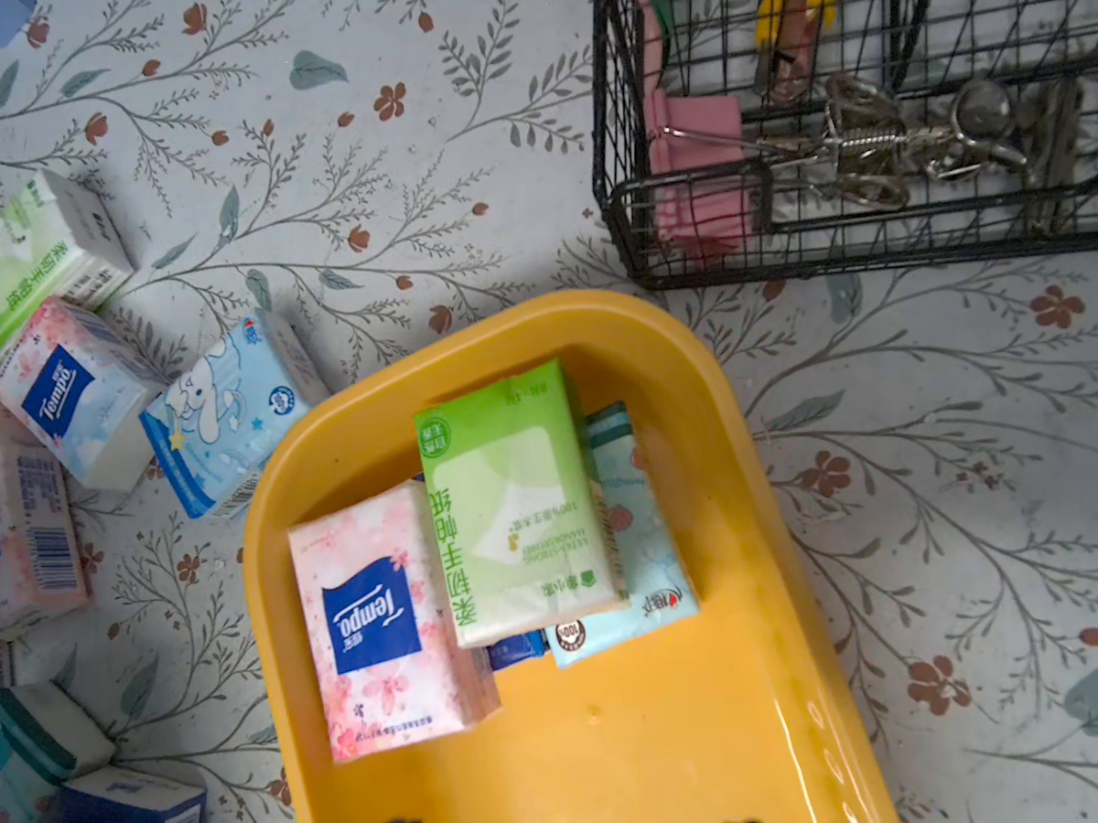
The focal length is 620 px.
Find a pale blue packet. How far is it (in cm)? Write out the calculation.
Pixel: (230, 409)
Edges: (169, 481), (305, 353)
Size in the image = sqrt((305 - 169)**2 + (481 - 353)**2) = 187 px
Actual size ~ 7.9 cm
Depth = focal length * actual size / size in the image = 620 * 7.9 / 187 = 26.2 cm
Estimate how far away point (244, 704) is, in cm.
28.4
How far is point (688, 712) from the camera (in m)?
0.23
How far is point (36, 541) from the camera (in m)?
0.29
